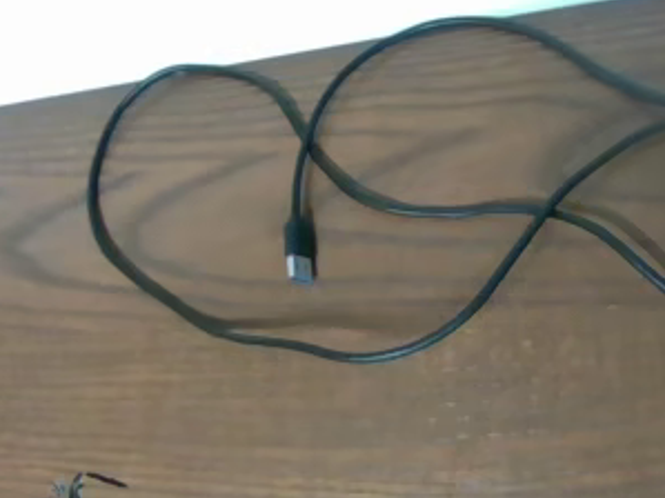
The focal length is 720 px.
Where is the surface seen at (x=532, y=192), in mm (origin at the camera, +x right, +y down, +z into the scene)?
(96, -27, 340)

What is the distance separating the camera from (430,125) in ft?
1.234

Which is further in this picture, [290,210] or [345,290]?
[290,210]

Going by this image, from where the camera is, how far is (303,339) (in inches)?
14.27

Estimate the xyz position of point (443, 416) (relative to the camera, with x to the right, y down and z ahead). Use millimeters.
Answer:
(51, 76, 319)

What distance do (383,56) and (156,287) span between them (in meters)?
0.178

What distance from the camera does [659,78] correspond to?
0.334 meters

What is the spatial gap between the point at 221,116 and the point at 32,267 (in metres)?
0.146

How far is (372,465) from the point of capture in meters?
0.325

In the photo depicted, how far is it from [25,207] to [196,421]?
0.639 ft

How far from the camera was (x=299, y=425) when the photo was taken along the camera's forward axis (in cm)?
34.7

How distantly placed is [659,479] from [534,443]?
52 millimetres

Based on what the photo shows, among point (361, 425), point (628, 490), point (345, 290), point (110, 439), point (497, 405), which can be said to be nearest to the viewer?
point (628, 490)

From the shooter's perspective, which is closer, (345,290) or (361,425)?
(361,425)

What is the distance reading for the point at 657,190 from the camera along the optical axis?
0.316 metres

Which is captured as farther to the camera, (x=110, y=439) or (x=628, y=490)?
(x=110, y=439)

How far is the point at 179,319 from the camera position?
0.397 m

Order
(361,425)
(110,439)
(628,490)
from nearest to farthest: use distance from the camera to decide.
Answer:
(628,490) < (361,425) < (110,439)

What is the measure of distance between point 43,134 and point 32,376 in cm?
16.1

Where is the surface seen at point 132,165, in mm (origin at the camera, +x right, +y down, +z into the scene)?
(-117, -49, 450)

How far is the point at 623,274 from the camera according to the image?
0.308 m

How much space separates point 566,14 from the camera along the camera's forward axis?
366mm

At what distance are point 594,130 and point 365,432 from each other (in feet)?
0.591
